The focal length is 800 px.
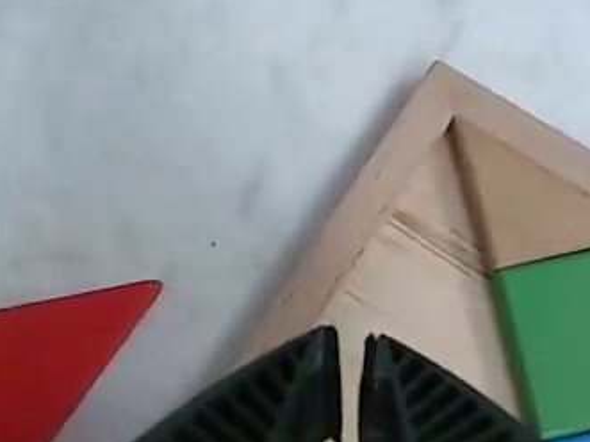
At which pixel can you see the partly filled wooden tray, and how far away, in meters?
(360, 193), 0.165 meters

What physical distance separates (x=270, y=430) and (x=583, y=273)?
0.08m

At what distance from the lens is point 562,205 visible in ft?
0.53

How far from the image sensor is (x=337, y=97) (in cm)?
17.6

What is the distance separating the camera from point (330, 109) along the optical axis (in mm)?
175

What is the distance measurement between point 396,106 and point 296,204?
0.101ft

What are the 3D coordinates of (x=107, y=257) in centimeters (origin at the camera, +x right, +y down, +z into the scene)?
(-3.9, 0.8, 17.2)

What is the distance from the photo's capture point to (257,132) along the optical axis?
0.17 metres

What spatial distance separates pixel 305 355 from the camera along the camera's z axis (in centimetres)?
12.6

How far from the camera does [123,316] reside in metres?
0.17

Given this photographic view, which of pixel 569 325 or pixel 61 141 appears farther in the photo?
pixel 61 141

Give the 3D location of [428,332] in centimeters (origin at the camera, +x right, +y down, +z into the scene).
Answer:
(2.7, 2.3, 16.2)

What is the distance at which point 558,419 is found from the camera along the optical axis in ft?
0.49

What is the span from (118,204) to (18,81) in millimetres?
36

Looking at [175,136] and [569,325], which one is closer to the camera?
[569,325]

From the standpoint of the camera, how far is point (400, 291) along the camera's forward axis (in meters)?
0.16

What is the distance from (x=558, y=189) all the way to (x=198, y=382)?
0.08 m
